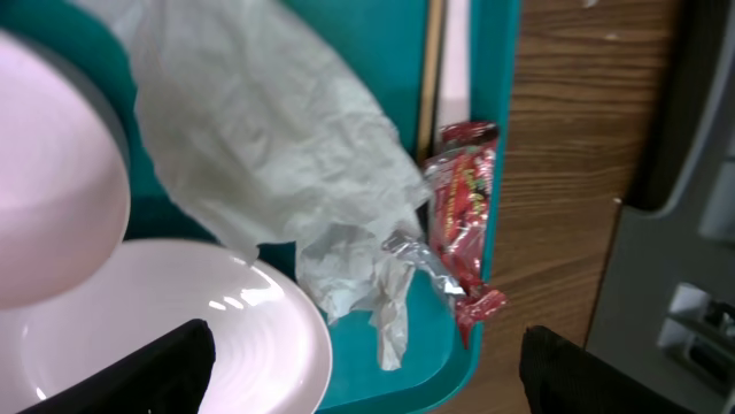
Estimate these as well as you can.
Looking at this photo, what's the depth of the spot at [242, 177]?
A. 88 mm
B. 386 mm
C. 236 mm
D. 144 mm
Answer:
D
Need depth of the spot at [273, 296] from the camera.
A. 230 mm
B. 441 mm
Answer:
A
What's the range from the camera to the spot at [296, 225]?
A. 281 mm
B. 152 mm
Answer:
B
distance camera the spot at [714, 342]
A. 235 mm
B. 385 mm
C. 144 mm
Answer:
A
